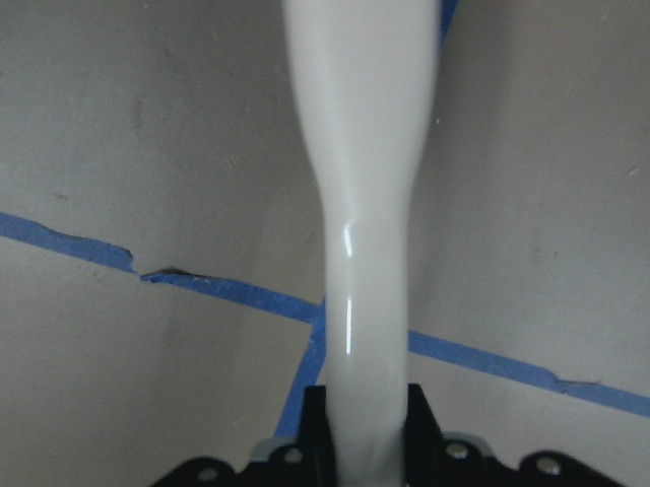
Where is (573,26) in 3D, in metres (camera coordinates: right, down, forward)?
(0.084, -0.074, 0.162)

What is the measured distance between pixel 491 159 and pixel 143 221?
0.448ft

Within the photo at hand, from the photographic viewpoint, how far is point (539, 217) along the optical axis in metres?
0.186

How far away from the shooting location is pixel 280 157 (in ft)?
0.584

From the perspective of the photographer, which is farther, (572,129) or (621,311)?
(621,311)

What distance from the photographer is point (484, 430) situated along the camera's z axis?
221 millimetres

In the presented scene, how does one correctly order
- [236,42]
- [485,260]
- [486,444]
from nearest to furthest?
[236,42], [485,260], [486,444]

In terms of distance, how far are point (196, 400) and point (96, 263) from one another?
76 mm

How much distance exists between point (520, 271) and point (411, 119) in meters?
0.107

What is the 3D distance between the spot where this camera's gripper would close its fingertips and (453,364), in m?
0.066

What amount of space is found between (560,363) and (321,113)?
0.165 meters

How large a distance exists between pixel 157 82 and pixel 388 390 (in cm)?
13.1

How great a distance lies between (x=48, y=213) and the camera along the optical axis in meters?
0.184

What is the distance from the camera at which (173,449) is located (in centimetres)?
22.4

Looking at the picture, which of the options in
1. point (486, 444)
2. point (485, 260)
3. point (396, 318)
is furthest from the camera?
point (486, 444)

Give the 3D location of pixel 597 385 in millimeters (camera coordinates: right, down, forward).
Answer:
(122, 66, 214)

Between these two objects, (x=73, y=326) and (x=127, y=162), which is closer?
(x=127, y=162)

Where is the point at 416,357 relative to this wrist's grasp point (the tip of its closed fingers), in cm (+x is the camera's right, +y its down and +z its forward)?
(2.7, -0.8, 4.8)

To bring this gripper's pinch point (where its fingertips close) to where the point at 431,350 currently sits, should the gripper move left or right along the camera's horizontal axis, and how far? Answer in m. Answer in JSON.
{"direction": "right", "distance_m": 0.033}

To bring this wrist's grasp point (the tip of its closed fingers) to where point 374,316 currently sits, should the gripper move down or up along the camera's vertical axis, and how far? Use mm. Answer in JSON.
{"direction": "up", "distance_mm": 40}

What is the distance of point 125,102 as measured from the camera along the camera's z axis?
17.1cm

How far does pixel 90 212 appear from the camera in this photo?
0.184 meters

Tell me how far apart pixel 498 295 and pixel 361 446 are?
99mm

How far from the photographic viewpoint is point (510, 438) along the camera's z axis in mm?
223

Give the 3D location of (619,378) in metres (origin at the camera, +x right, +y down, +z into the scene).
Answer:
(0.131, 0.063, 0.213)

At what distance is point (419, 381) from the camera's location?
0.696ft
